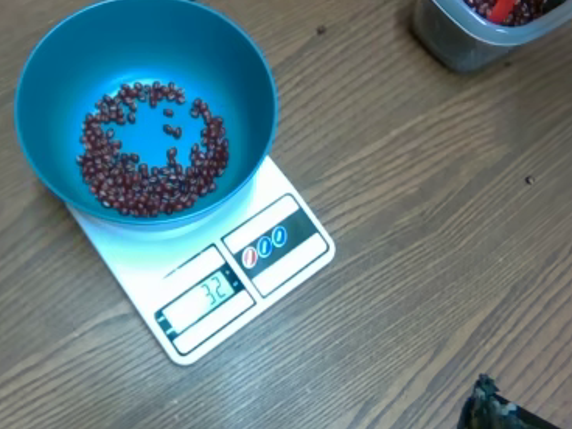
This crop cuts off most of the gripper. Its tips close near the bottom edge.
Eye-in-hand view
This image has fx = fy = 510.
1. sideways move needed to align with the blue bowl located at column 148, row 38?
5.6 cm left
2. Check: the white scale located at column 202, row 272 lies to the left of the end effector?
yes
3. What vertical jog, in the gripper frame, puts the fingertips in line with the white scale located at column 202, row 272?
11.8 cm down
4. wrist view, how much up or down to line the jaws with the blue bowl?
3.9 cm up
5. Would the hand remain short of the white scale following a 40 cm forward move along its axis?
no
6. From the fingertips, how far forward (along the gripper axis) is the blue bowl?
32.5 cm
